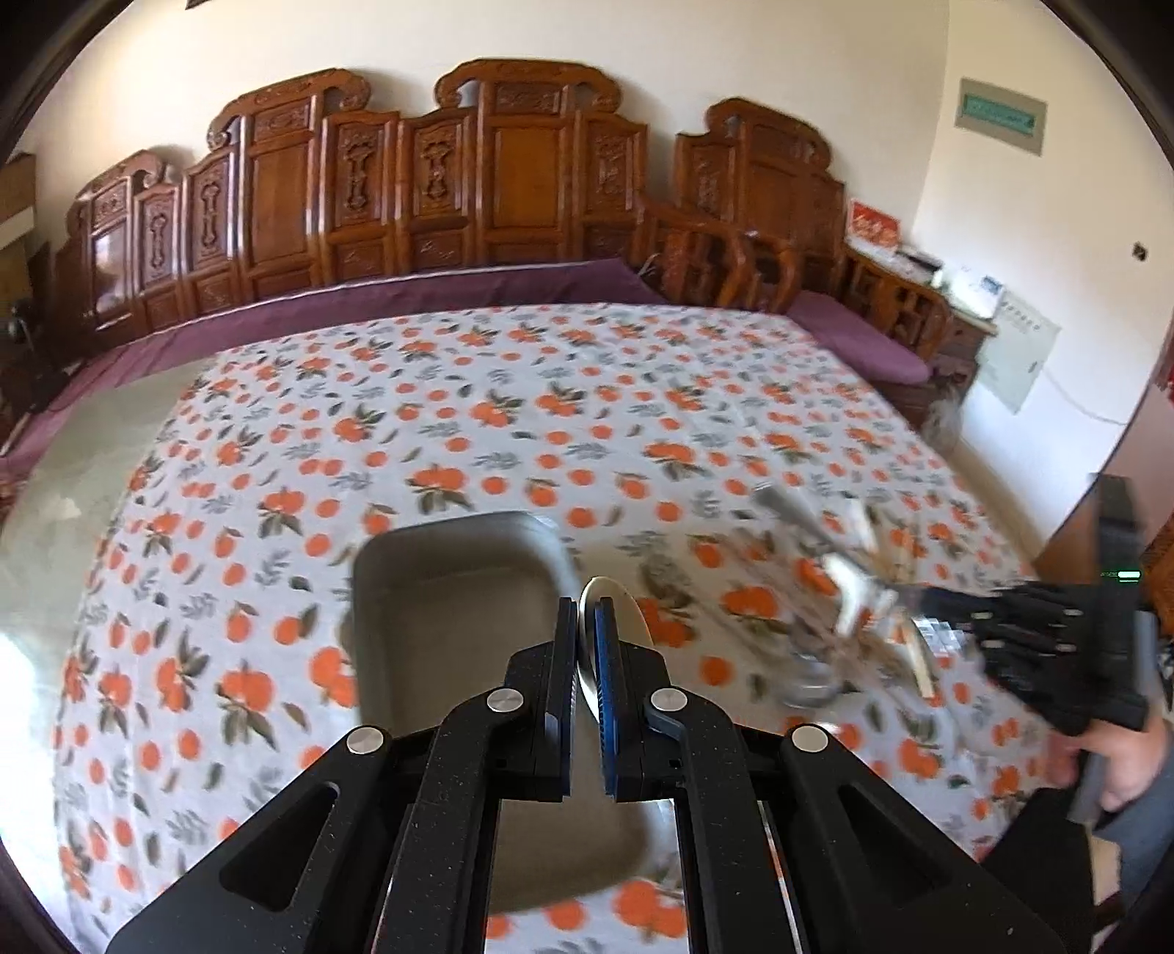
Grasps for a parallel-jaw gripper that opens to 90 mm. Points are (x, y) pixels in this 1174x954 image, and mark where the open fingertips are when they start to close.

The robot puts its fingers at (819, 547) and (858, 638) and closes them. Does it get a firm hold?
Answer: Yes

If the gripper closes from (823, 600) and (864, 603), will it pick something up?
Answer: Yes

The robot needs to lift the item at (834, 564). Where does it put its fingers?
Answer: [[803, 575], [872, 600]]

